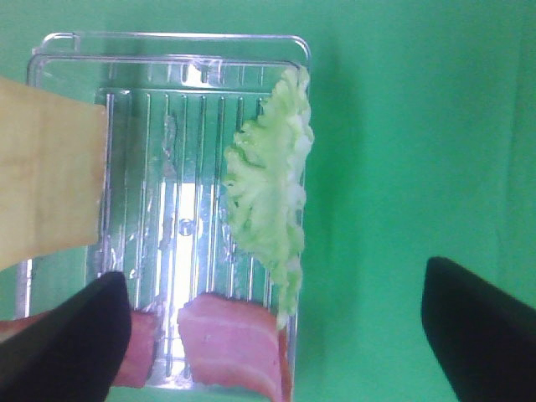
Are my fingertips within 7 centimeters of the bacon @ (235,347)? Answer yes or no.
no
